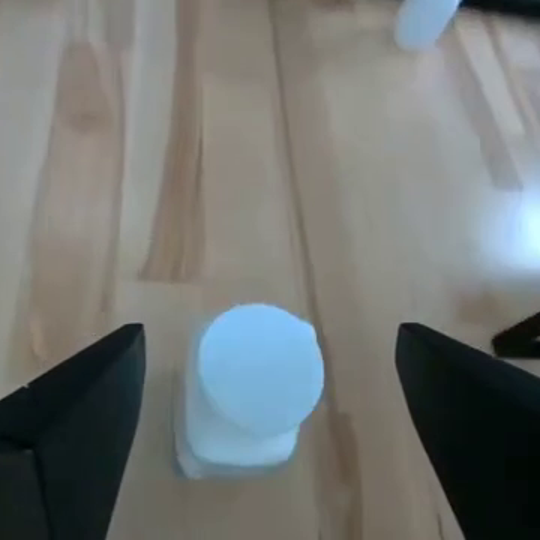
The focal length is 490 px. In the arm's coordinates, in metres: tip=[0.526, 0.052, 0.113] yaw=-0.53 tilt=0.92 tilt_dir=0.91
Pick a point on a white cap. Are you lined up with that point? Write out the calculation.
White cap: at (258, 351)
Where the gripper would land if it went straight down: (250, 400)
Offset right in the image ~ 0.003 m
Offset up in the image ~ 0.015 m
Image right, in the arm's axes = (cos(yaw), sin(yaw)) = (cos(-0.53), sin(-0.53)) = (0.863, -0.506)
Image up, in the arm's axes = (-sin(yaw), cos(yaw)) = (0.506, 0.863)
Move = offset right * image right + offset up * image up = 0.003 * (0.863, -0.506) + 0.015 * (0.506, 0.863) = (0.010, 0.011) m
Target = tip + move = (0.526, 0.052) + (0.010, 0.011) = (0.536, 0.063) m
Distance to move = sqrt(0.010**2 + 0.011**2) = 0.015 m
Lined up (within 0.02 m)? 0.015 < 0.02, so yes
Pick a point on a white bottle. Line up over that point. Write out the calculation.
White bottle: at (428, 27)
Where the gripper would land if it went straight down: (250, 400)
Offset right in the image ~ 0.156 m
Offset up in the image ~ 0.313 m
Image right, in the arm's axes = (cos(yaw), sin(yaw)) = (cos(-0.53), sin(-0.53)) = (0.863, -0.506)
Image up, in the arm's axes = (-sin(yaw), cos(yaw)) = (0.506, 0.863)
Move = offset right * image right + offset up * image up = 0.156 * (0.863, -0.506) + 0.313 * (0.506, 0.863) = (0.293, 0.191) m
Target = tip + move = (0.526, 0.052) + (0.293, 0.191) = (0.819, 0.243) m
Distance to move = sqrt(0.293**2 + 0.191**2) = 0.350 m
Lined up before moving (within 0.02 m)? 0.350 >= 0.02, so no
